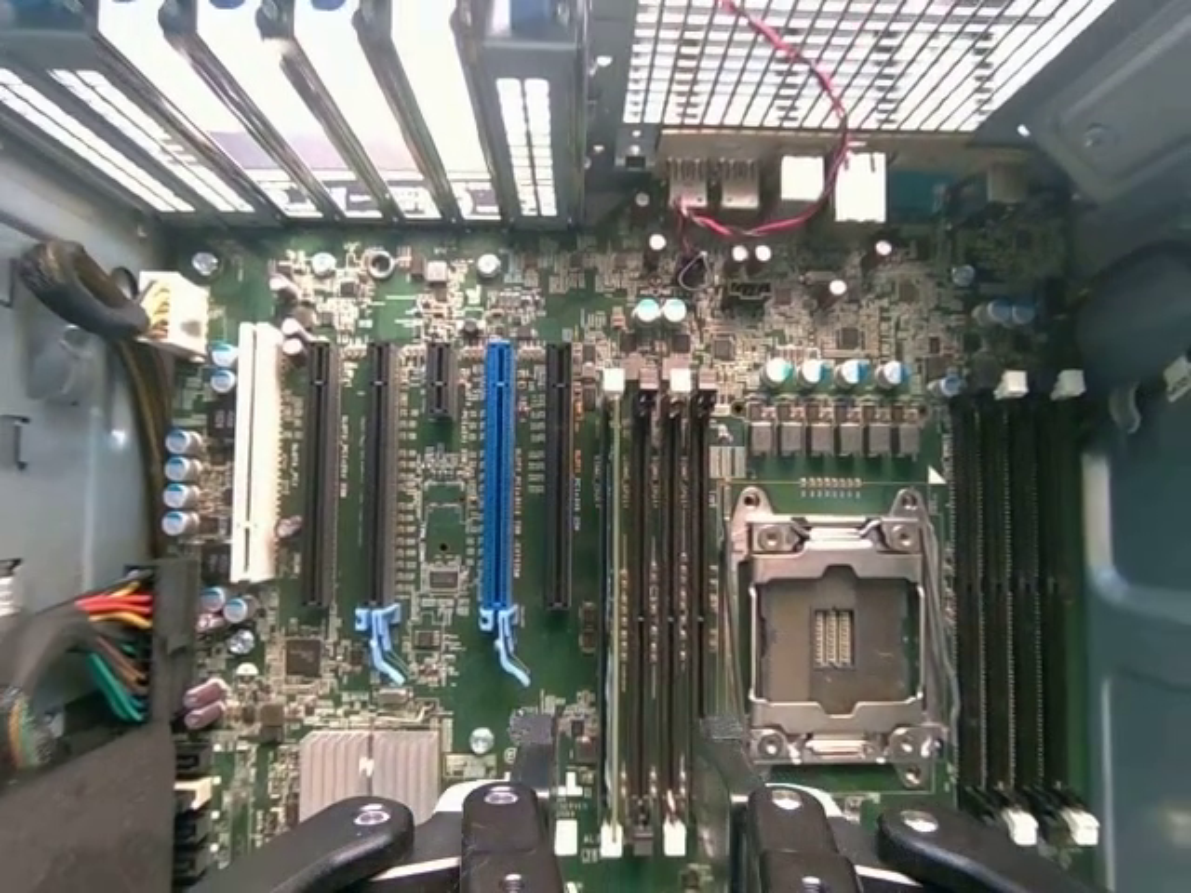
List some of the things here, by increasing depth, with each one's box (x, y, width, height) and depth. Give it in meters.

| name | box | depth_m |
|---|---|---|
| red wire | [677, 0, 173, 236] | 0.188 |
| multicolored cable bundle | [74, 573, 80, 151] | 0.216 |
| white expansion slot | [231, 324, 52, 258] | 0.242 |
| blue expansion slot | [478, 340, 52, 346] | 0.243 |
| black memory slot | [597, 404, 23, 411] | 0.243 |
| black memory slot | [300, 340, 41, 268] | 0.246 |
| black expansion slot | [363, 342, 37, 264] | 0.246 |
| black expansion slot | [424, 342, 34, 78] | 0.249 |
| black memory slot | [687, 391, 28, 329] | 0.250 |
| black memory slot | [623, 389, 32, 450] | 0.250 |
| black memory slot | [657, 396, 33, 413] | 0.250 |
| black expansion slot | [543, 344, 32, 266] | 0.252 |
| silver CPU socket | [729, 487, 216, 300] | 0.254 |
| black memory slot | [1009, 398, 41, 387] | 0.254 |
| black memory slot | [981, 402, 35, 387] | 0.256 |
| green motherboard | [177, 201, 889, 692] | 0.256 |
| black memory slot | [951, 398, 35, 398] | 0.259 |

